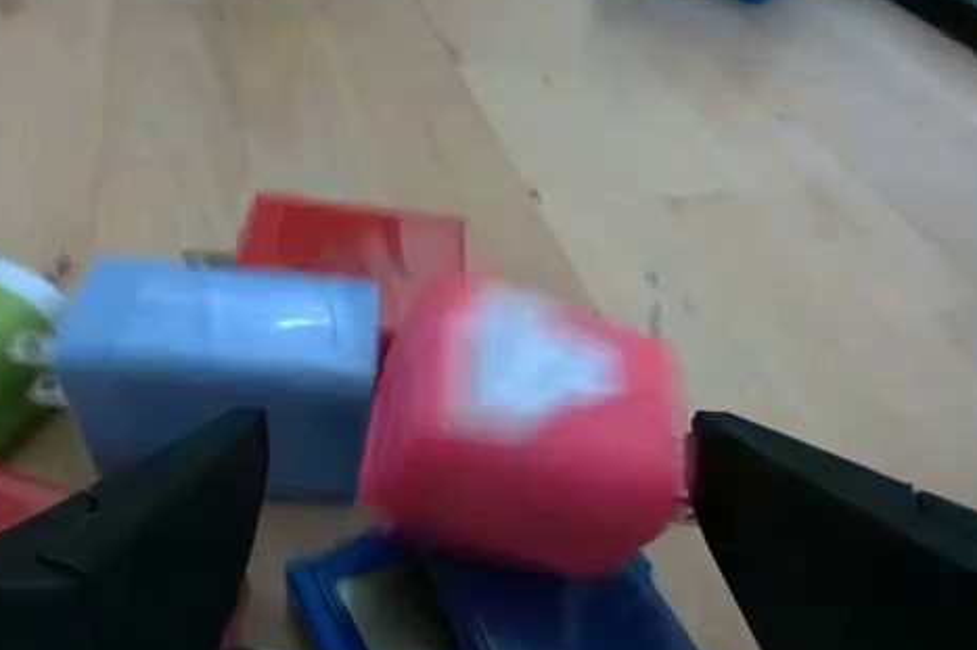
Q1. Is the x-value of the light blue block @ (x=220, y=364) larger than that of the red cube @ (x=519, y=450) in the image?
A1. no

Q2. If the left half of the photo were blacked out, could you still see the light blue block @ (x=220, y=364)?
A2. no

